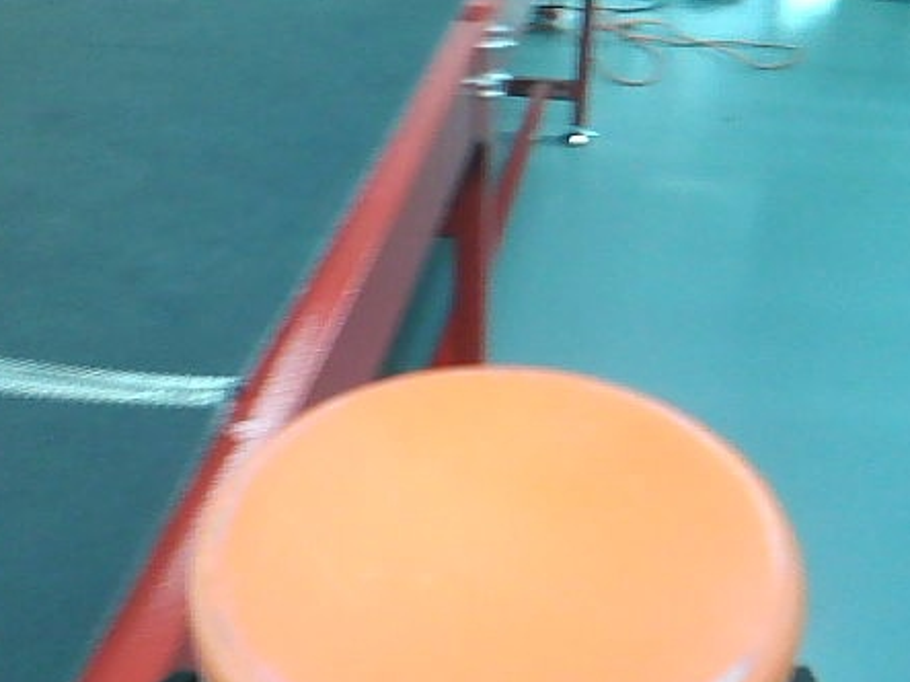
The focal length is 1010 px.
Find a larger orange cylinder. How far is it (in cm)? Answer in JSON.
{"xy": [494, 594], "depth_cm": 8.0}
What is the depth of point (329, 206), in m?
0.741
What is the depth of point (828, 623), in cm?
147.2
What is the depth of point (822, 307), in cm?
202.6
